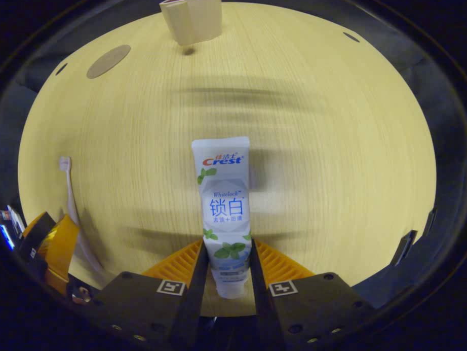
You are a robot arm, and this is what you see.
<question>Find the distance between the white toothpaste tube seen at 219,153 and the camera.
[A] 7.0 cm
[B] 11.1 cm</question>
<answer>B</answer>
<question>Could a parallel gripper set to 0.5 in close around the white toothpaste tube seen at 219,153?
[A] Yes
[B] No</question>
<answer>B</answer>
